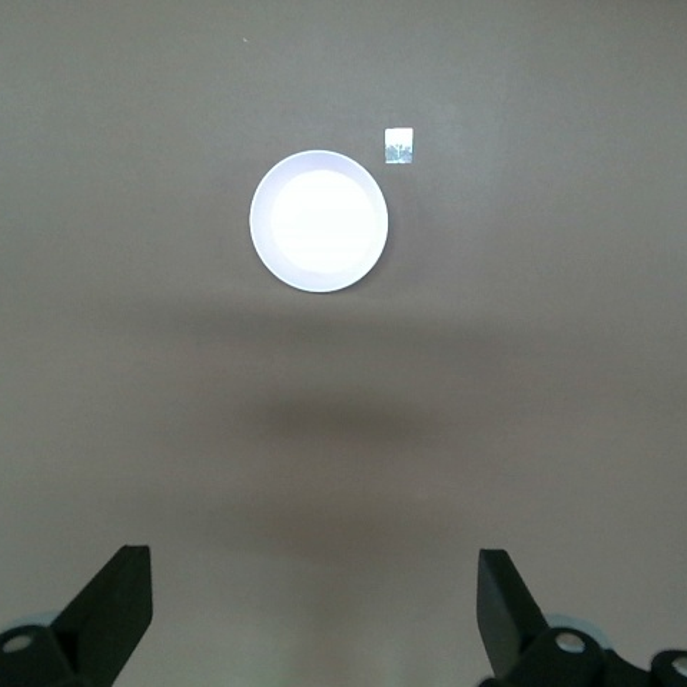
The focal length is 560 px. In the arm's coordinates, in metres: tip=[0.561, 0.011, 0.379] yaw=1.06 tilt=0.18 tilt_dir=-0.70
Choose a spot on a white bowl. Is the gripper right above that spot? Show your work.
White bowl: at (317, 213)
Where the gripper would land: (355, 307)
Error right in the picture ≈ -0.035 m
Error up in the picture ≈ 0.089 m
Picture right, in the arm's axes = (cos(yaw), sin(yaw)) = (cos(1.06), sin(1.06)) = (0.489, 0.872)
Picture up, in the arm's axes = (-sin(yaw), cos(yaw)) = (-0.872, 0.489)
Move = error right * picture right + error up * picture up = -0.035 * (0.489, 0.872) + 0.089 * (-0.872, 0.489) = (-0.095, 0.013) m
Goal = tip + move = (0.561, 0.011) + (-0.095, 0.013) = (0.466, 0.024) m
Length of the move = sqrt((-0.095)^2 + 0.013^2) = 0.096 m
Lined up (within 0.02 m)? 0.096 >= 0.02, so no
